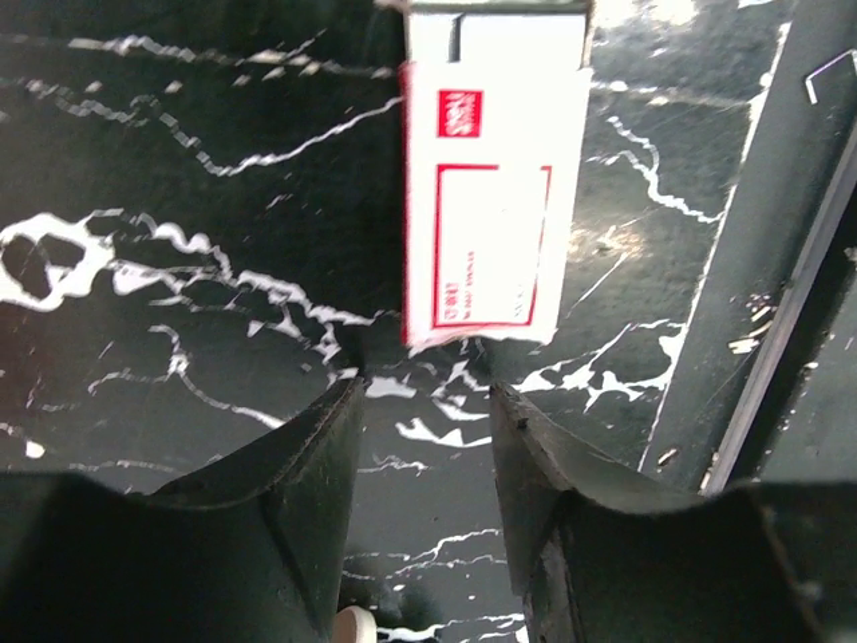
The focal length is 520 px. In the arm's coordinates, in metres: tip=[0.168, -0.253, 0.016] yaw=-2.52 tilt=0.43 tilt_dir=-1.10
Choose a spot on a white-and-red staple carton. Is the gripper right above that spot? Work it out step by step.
White-and-red staple carton: pixel (496, 81)
Spot straight below the gripper: (422, 379)
Gap right in the image ~ 0.014 m
Gap up in the image ~ 0.081 m
Image right, in the arm's axes = (cos(yaw), sin(yaw)) = (cos(-2.52), sin(-2.52)) = (-0.813, -0.582)
Image up, in the arm's axes = (-sin(yaw), cos(yaw)) = (0.582, -0.813)
Move = gap right * image right + gap up * image up = 0.014 * (-0.813, -0.582) + 0.081 * (0.582, -0.813) = (0.036, -0.074) m
Goal = tip + move = (0.168, -0.253) + (0.036, -0.074) = (0.204, -0.327) m
Length of the move = sqrt(0.036**2 + (-0.074)**2) = 0.082 m
Lined up (within 0.02 m)? 0.082 >= 0.02, so no
